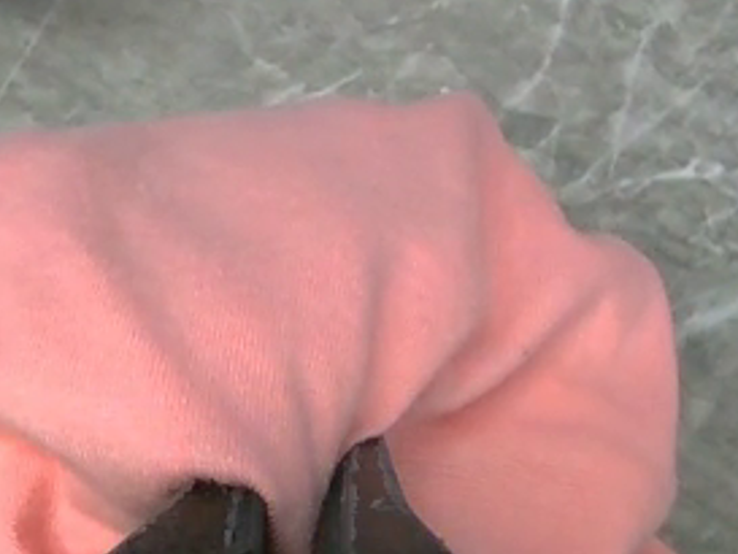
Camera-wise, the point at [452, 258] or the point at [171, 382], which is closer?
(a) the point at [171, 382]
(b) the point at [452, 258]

(a) the point at [171, 382]

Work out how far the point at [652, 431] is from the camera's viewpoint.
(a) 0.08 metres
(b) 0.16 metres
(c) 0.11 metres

(b) 0.16 metres

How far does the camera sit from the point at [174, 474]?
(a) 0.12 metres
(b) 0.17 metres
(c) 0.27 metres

(a) 0.12 metres

